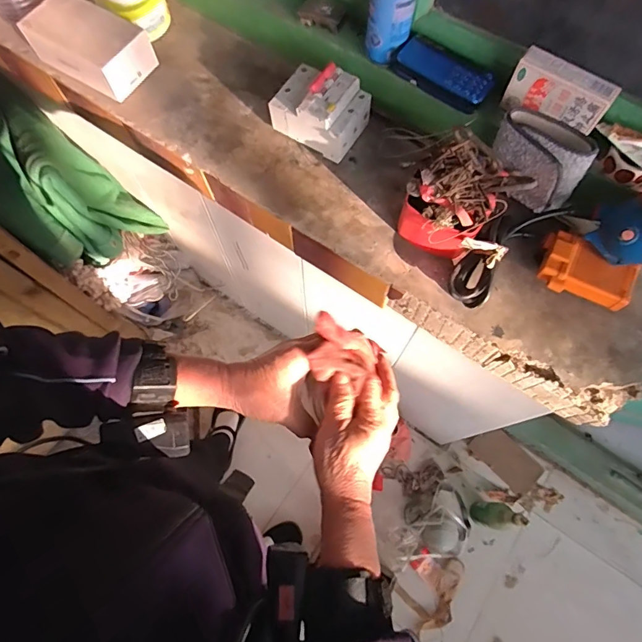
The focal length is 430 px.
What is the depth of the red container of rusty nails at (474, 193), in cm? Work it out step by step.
Edge pixels: (490, 148), (413, 245)
Physical span ≈ 14.0 cm
Span in the image = √((490 − 413)² + (245 − 148)²) = 124 px
Distance from the camera = focal length × physical span ÷ span in the image = 430 × 14.0 ÷ 124 = 48.5 cm
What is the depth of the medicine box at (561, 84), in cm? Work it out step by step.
Edge pixels: (512, 73), (603, 116)
Physical span ≈ 11.2 cm
Span in the image = √((603 − 512)² + (116 − 73)²) = 101 px
Distance from the camera = focal length × physical span ÷ span in the image = 430 × 11.2 ÷ 101 = 47.7 cm
